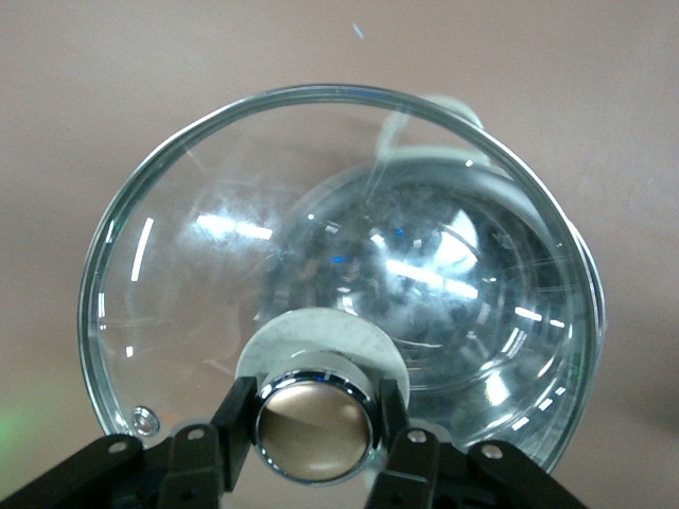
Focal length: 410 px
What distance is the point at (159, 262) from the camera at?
22.1cm.
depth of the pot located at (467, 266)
24.2cm.
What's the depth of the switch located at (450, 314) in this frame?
Not visible.
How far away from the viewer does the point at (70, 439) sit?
48.8cm.
